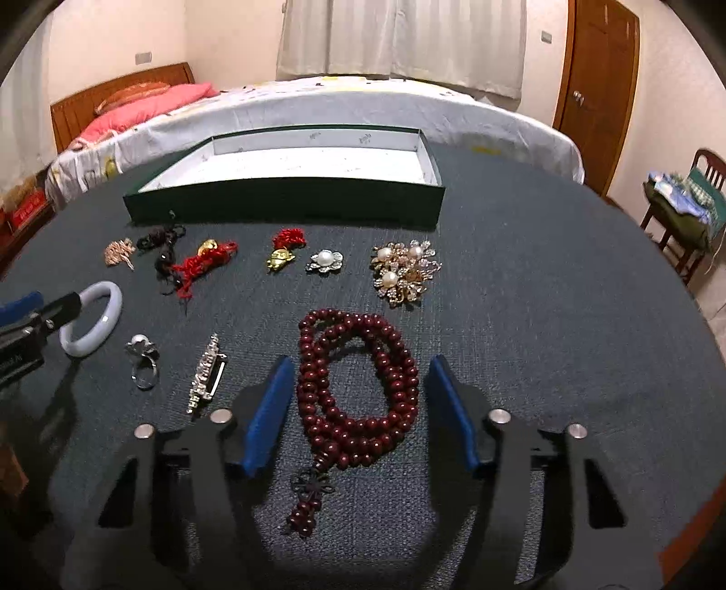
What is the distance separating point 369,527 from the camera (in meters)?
0.076

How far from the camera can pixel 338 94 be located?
484 millimetres

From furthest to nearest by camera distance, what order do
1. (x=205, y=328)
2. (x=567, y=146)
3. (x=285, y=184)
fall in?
(x=567, y=146) → (x=285, y=184) → (x=205, y=328)

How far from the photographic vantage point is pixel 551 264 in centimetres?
19.0

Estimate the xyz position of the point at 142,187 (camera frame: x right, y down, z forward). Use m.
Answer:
(-0.258, -0.124, 0.235)

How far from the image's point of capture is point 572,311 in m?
0.154

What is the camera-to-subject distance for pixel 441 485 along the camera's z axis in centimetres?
8.8

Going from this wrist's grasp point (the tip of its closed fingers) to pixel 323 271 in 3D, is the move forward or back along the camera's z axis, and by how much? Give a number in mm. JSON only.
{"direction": "forward", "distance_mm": 41}

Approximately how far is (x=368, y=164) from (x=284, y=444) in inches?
11.79

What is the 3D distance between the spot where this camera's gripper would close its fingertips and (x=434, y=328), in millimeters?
44

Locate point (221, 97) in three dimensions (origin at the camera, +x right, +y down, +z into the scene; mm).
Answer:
(-670, -931, 968)

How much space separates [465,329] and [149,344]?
17.3cm

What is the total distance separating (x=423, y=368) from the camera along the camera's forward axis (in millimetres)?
127

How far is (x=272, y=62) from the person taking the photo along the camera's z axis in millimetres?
1416

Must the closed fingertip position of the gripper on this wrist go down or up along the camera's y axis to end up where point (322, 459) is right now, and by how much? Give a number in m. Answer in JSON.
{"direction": "down", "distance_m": 0.027}

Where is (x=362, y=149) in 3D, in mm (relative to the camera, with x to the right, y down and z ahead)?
(1, -196, 349)

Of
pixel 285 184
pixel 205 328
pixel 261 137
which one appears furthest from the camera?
pixel 261 137

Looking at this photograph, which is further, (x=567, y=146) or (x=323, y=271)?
(x=567, y=146)

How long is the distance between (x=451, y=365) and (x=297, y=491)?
9.0cm

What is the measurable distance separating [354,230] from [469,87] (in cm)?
187.4

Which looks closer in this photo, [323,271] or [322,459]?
[322,459]

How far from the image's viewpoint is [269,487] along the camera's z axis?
86 mm

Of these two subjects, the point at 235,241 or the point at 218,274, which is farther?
the point at 235,241

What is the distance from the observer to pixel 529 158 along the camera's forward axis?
494 millimetres

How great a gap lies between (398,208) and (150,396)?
0.678ft

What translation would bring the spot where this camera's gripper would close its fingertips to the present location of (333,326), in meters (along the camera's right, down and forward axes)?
(-0.014, -0.021, 0.002)

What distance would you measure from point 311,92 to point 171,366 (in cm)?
61.2
